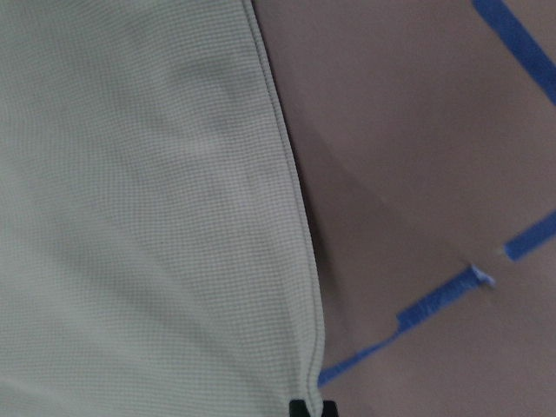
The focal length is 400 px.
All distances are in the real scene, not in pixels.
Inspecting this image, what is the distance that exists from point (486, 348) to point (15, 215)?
0.876 feet

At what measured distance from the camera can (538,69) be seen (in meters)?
0.175

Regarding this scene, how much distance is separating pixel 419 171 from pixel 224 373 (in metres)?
0.136

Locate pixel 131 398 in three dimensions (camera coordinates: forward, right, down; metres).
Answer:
(0.221, -0.081, 0.105)

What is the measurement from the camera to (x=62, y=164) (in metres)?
0.222

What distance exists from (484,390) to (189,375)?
0.485ft

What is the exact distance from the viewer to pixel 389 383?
208mm

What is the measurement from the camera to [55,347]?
0.236 metres

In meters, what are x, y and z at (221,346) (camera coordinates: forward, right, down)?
(0.201, -0.029, 0.069)

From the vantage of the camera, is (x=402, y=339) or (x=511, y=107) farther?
(x=402, y=339)

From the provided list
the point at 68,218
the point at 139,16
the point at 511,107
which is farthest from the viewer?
the point at 68,218

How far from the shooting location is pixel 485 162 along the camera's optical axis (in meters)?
0.184

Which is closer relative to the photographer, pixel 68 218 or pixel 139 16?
pixel 139 16

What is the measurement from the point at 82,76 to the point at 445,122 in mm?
186

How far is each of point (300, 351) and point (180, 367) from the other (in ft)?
0.212

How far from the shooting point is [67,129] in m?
0.219

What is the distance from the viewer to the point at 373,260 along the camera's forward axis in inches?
7.90

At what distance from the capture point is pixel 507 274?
0.190m

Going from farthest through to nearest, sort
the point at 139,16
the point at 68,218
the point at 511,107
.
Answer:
the point at 68,218 > the point at 139,16 > the point at 511,107

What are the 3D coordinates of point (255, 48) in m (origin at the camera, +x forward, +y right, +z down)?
(0.196, -0.011, -0.078)

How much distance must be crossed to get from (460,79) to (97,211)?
0.194m

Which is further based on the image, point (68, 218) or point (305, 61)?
point (68, 218)

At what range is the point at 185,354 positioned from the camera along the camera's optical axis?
20.5 cm
